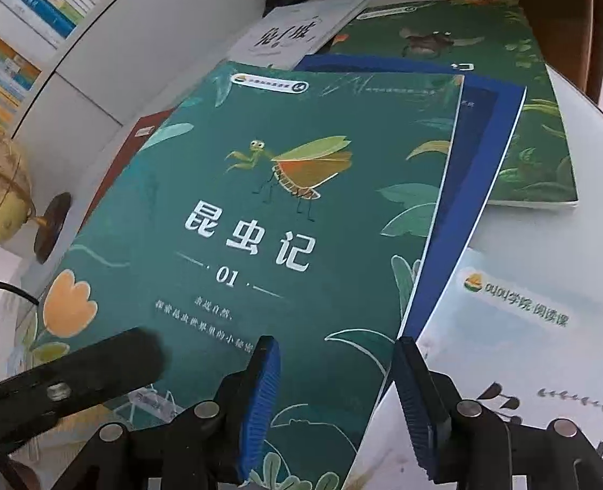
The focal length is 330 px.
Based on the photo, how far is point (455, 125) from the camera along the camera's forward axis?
0.464ft

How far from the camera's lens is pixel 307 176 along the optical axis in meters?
0.16

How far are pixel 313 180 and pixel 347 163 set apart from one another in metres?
0.02

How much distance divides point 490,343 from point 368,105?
131 mm

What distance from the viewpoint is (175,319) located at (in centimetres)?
14.1

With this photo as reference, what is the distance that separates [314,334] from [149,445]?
7.6cm

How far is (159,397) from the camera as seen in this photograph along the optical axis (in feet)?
0.43

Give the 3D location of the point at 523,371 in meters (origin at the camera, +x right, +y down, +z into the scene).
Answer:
(0.084, 0.048, 0.099)

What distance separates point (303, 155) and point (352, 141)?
0.03m

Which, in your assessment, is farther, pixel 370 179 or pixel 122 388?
pixel 370 179

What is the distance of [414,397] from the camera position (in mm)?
81

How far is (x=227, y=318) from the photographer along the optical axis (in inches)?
5.42

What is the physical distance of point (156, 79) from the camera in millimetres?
443

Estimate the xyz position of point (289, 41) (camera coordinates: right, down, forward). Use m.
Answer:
(-0.016, -0.200, 0.282)

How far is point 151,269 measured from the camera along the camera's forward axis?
15.3cm

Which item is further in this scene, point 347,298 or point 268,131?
point 268,131

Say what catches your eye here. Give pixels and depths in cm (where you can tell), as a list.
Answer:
- white book (295,32): 28.6 cm
- pale blue book (569,365): 8.9 cm
- bookshelf (32,5)

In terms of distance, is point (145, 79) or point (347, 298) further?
point (145, 79)
